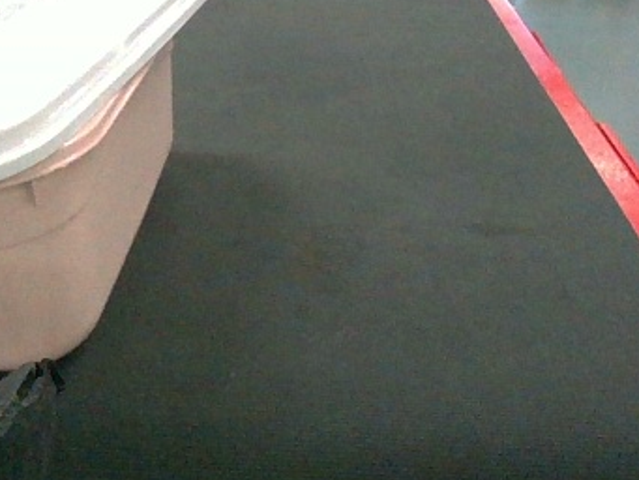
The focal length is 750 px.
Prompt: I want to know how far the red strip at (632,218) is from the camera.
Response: I'd estimate 57.4 cm.

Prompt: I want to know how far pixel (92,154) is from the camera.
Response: 36.5 cm or so.

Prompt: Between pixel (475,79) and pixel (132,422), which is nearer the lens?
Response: Pixel (132,422) is closer to the camera.

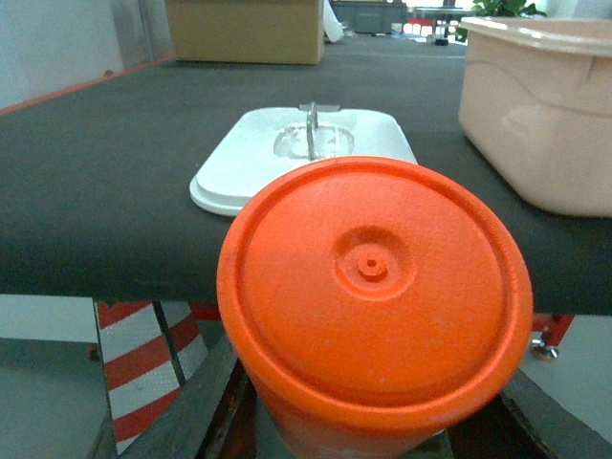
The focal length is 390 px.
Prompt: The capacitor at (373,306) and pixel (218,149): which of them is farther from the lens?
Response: Pixel (218,149), I'd say.

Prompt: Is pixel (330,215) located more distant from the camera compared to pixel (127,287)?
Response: No.

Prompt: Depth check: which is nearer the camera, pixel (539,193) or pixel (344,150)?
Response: It looks like pixel (539,193) is nearer.

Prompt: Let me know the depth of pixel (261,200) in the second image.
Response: Roughly 6.6 cm from the viewpoint.

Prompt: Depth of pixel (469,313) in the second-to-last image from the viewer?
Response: About 47.2 cm.

